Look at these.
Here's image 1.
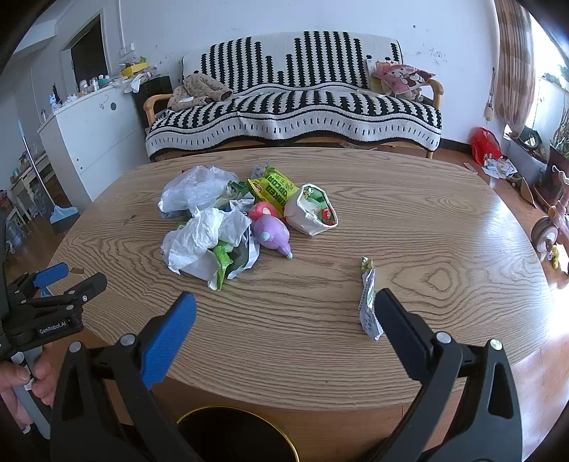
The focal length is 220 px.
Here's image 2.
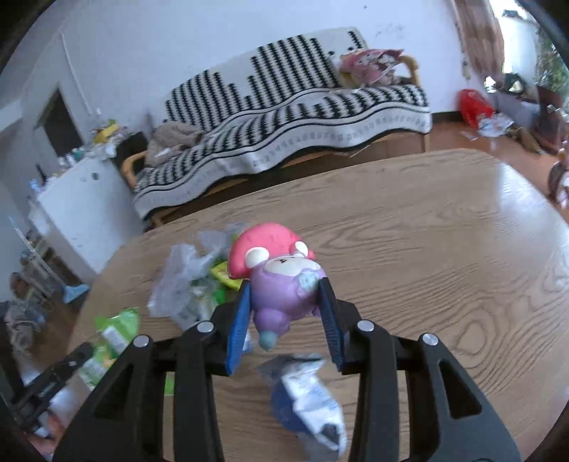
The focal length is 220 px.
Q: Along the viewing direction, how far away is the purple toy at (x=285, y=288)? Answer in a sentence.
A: It's roughly 0.110 metres from the lens.
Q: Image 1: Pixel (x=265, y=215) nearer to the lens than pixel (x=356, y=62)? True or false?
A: true
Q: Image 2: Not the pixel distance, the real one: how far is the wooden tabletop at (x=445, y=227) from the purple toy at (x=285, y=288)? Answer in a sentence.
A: It comes to 0.262 metres.
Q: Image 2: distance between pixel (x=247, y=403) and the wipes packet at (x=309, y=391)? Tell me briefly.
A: About 0.096 metres, straight-line.
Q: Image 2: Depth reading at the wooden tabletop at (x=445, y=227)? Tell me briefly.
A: Estimated at 0.245 metres.
